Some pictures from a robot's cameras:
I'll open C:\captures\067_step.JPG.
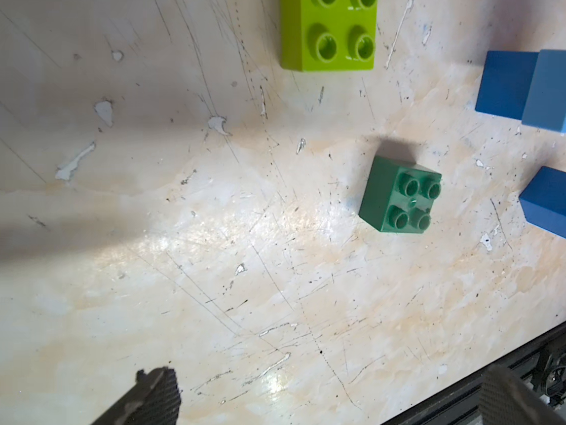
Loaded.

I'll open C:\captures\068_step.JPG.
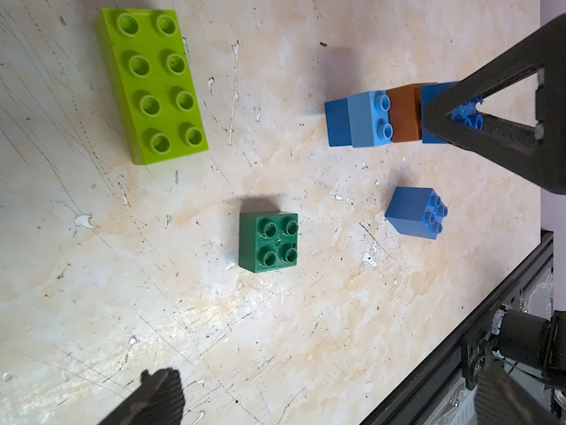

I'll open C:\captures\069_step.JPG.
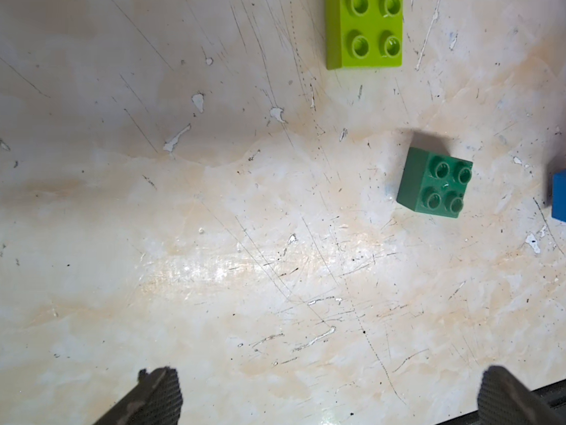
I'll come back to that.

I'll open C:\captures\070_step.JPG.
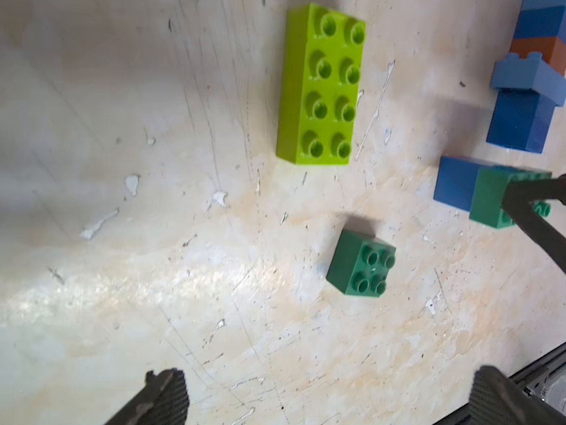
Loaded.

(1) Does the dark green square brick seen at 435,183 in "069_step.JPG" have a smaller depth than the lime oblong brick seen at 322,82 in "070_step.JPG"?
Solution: No.
